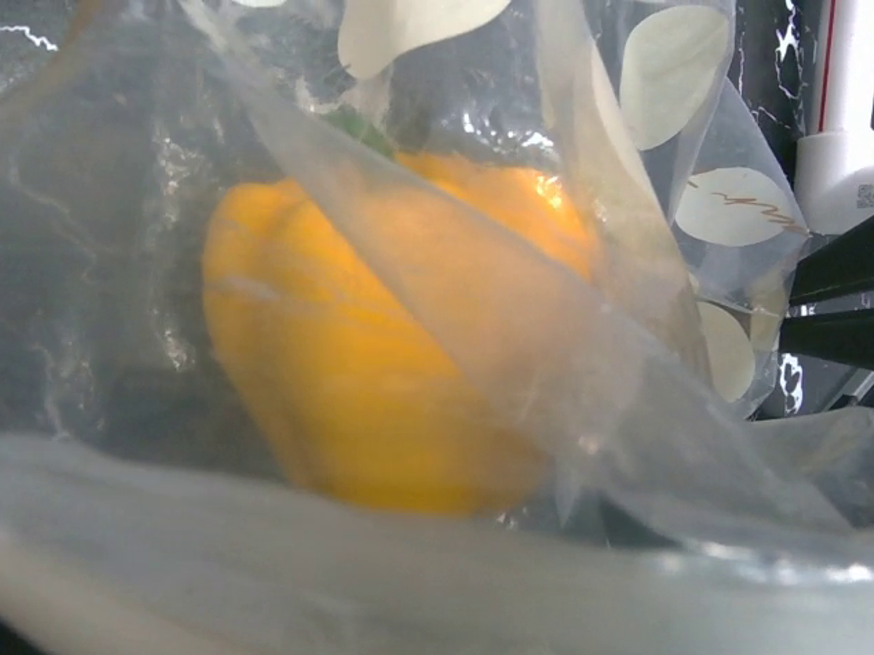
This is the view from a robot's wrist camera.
> Figure out the distance from the fingertips to the yellow pepper @ (389, 437). Measure in centimeters.
Approximately 3.1 cm
